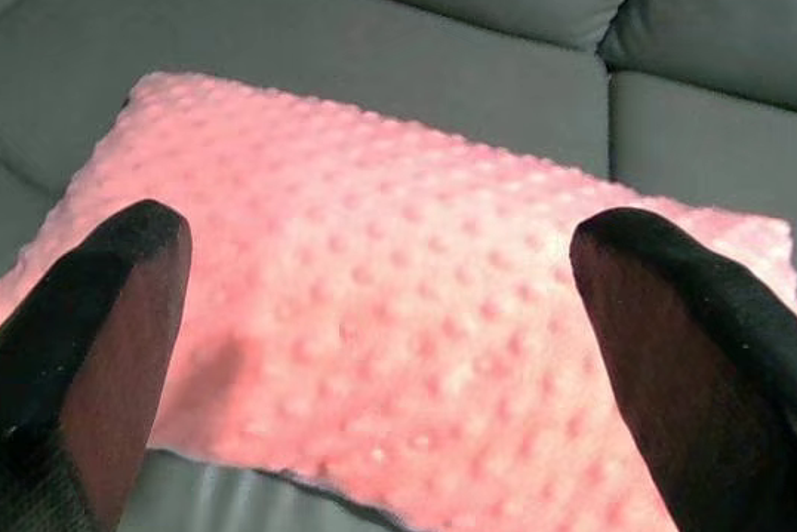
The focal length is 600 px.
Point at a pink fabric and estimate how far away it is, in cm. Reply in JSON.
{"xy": [387, 343], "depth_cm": 25.6}
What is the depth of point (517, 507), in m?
0.244
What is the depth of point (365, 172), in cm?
30.5
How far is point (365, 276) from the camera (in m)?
0.267
